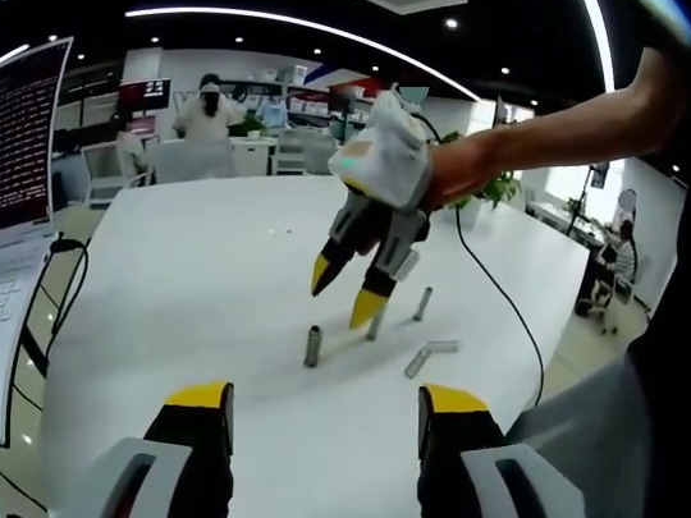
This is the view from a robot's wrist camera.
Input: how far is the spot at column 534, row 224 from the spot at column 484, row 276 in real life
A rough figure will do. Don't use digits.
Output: Four feet
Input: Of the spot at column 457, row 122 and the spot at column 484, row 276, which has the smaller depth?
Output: The spot at column 484, row 276
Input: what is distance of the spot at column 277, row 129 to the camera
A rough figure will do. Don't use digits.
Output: Eleven feet
